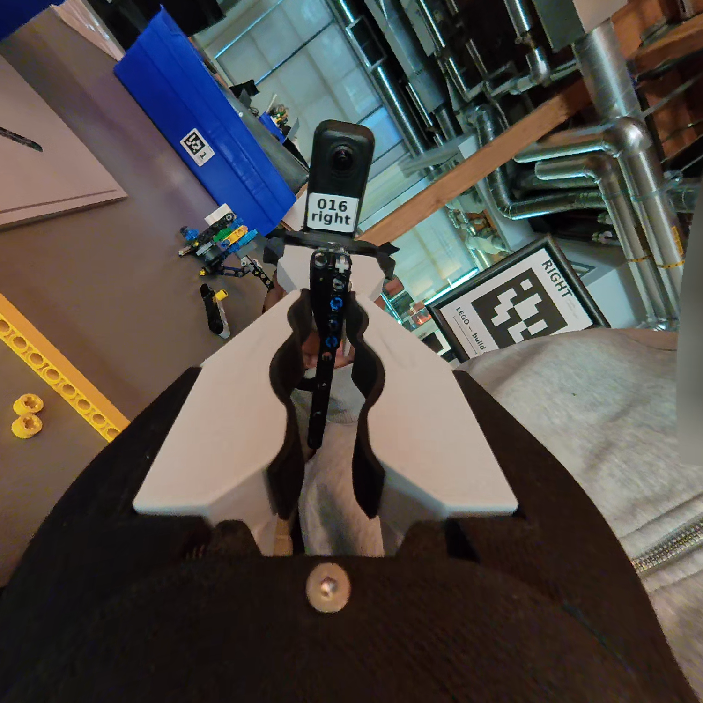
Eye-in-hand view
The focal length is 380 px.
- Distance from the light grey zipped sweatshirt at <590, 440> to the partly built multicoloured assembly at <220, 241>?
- 328 mm.
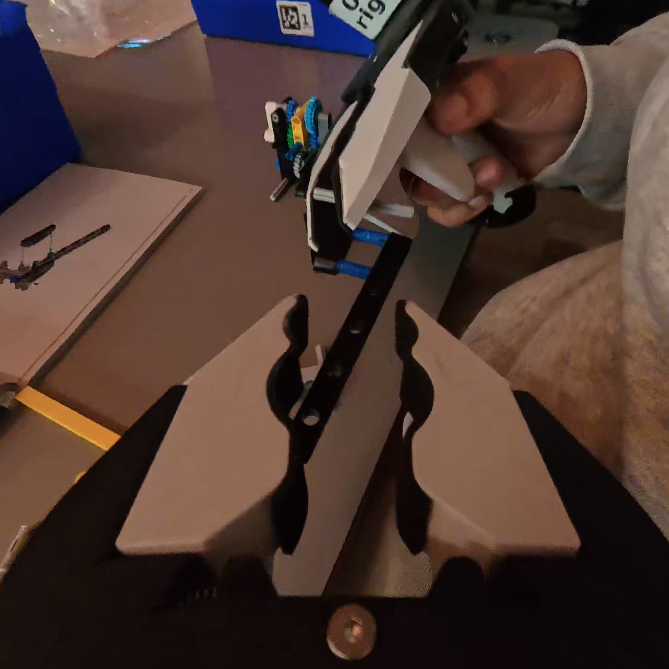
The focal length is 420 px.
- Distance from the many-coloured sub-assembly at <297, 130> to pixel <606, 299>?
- 227 mm.
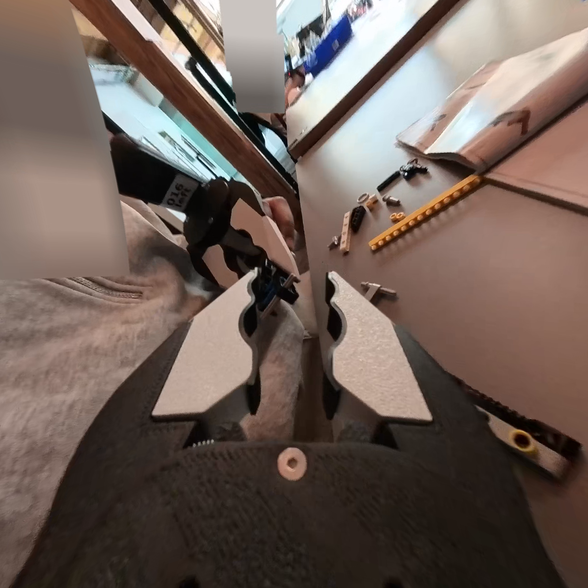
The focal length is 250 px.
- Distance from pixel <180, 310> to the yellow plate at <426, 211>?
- 230 mm.
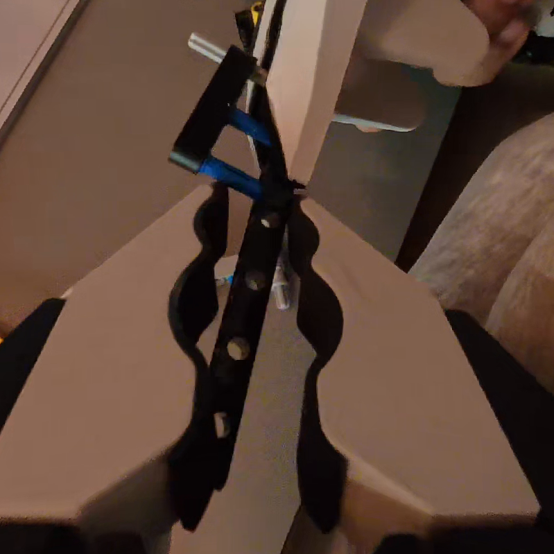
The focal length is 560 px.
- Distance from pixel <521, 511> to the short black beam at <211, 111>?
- 104 mm.
